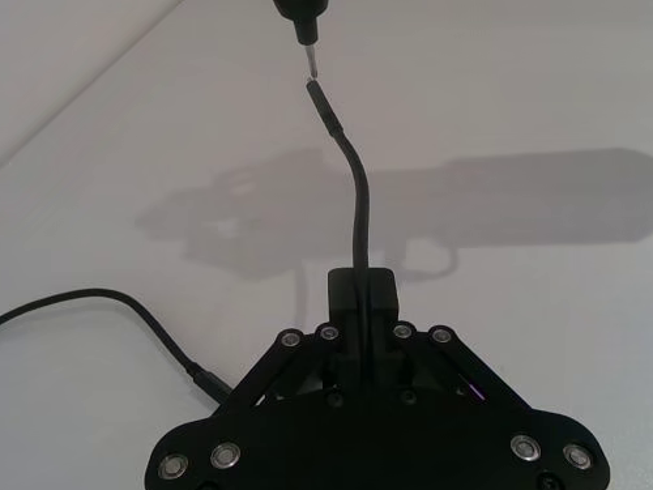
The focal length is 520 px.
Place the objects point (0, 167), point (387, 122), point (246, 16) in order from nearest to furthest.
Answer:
point (387, 122), point (0, 167), point (246, 16)

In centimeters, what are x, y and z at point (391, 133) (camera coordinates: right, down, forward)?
(4.3, -7.4, 33.7)

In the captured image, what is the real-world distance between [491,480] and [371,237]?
0.641ft

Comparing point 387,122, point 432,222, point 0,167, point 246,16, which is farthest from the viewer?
point 246,16

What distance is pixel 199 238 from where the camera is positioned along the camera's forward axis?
1.039 ft

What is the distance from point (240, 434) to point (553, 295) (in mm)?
177

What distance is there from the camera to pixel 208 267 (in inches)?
11.77

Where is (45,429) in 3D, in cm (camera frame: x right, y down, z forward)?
(-13.8, 9.0, 25.7)

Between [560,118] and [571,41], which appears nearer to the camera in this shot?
[560,118]

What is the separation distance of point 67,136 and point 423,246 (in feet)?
1.10

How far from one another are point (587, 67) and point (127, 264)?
0.32 metres

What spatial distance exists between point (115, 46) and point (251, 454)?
52.6 cm

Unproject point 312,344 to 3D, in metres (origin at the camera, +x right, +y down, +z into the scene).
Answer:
(-0.004, 0.028, 0.145)

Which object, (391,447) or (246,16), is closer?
(391,447)

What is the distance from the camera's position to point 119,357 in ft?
0.90

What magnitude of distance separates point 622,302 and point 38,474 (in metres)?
0.28

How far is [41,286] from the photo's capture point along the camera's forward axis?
32.5 cm

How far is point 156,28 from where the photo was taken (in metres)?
0.56

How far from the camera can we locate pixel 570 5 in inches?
15.46

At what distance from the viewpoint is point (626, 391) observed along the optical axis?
0.20 m

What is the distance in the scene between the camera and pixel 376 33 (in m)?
0.44

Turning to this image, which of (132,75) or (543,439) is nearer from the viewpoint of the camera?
(543,439)

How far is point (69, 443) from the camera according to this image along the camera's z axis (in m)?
0.25
